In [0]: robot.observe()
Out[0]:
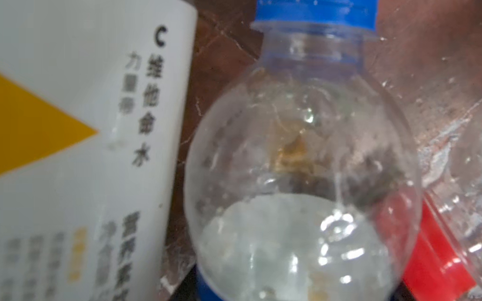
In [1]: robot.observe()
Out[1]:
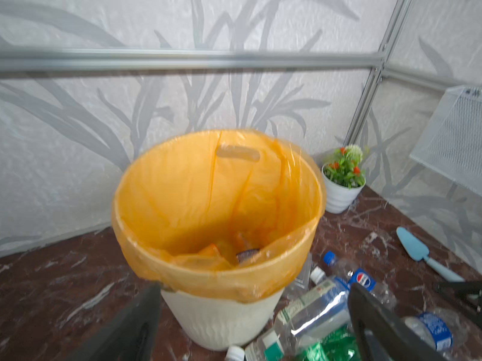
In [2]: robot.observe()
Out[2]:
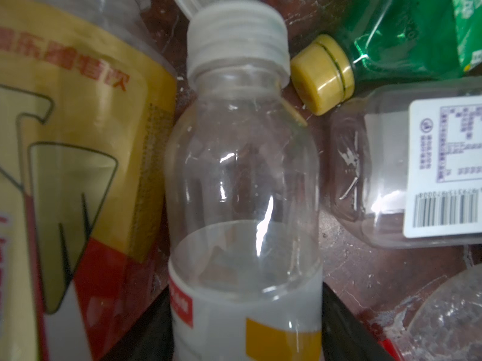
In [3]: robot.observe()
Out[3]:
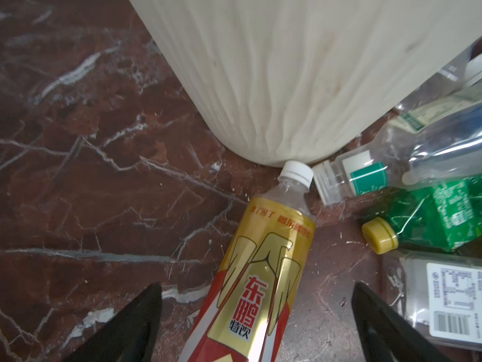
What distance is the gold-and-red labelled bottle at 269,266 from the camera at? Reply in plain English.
I'd estimate 152 mm.
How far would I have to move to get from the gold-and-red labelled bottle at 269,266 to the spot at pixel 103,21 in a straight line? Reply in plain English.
Roughly 377 mm.
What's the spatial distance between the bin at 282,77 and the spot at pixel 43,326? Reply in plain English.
Estimated: 306 mm.
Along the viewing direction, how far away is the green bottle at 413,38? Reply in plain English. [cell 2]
Looks like 87 mm.
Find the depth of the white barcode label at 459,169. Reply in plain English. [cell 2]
I'd estimate 78 mm.
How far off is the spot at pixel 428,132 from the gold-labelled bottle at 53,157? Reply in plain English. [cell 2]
Best guess: 129 mm.
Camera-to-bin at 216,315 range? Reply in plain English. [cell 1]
Estimated at 251 mm.
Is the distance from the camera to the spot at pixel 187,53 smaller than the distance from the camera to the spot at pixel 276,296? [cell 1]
No
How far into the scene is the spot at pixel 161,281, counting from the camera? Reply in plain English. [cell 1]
Roughly 193 mm from the viewpoint.
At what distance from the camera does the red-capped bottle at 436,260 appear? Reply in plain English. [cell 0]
I'd say 92 mm.
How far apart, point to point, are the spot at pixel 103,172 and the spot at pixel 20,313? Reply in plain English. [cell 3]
About 151 mm apart.
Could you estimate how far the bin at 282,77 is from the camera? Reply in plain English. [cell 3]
87 mm from the camera.
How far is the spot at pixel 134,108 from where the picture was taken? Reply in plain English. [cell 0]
I'd estimate 66 mm.
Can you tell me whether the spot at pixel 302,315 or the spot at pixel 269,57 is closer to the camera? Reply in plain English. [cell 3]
The spot at pixel 269,57 is nearer the lens.
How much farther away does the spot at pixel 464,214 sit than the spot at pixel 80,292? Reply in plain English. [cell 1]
Roughly 94 mm farther from the camera.
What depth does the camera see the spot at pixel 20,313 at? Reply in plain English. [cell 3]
Roughly 222 mm.
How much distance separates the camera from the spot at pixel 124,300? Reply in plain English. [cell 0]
80 mm or so.
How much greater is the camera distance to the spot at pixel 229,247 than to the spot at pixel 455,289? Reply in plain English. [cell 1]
Around 193 mm deeper.
